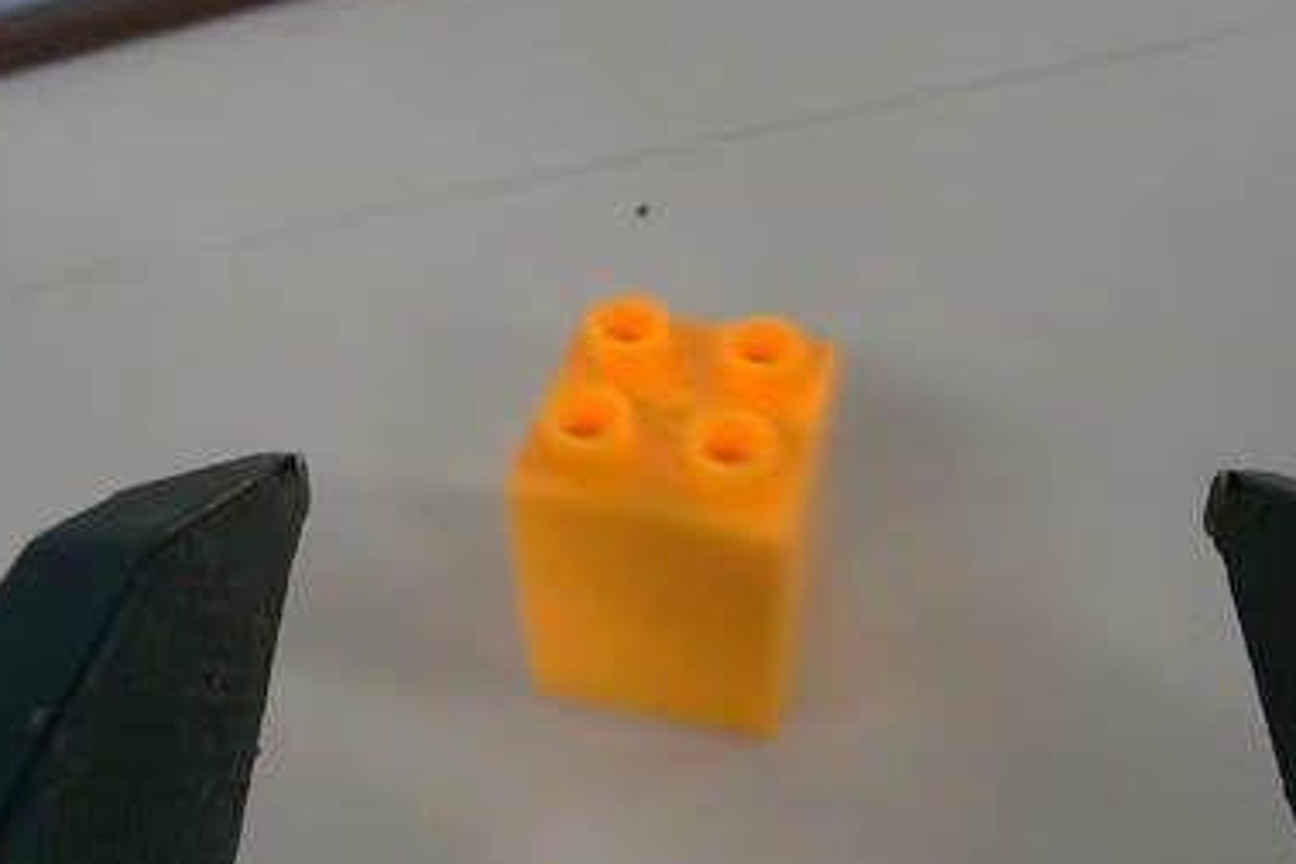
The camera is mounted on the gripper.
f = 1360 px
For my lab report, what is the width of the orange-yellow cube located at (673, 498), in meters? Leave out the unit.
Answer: 0.032
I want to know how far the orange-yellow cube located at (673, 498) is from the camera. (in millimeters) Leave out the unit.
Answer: 138
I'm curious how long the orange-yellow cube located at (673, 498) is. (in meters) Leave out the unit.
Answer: 0.044
